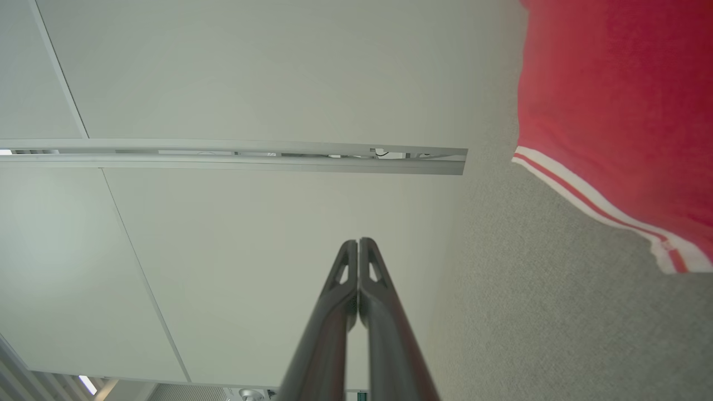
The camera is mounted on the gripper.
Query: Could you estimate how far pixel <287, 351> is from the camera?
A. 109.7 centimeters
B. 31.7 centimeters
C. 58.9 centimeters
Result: A
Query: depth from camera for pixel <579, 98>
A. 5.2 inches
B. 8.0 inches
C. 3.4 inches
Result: A
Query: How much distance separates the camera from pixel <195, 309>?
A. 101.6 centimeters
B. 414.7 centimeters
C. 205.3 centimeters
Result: A
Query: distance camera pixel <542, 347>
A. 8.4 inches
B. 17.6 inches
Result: A
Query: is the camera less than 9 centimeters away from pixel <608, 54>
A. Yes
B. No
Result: B
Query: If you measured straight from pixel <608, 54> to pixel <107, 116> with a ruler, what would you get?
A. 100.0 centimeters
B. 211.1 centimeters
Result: A
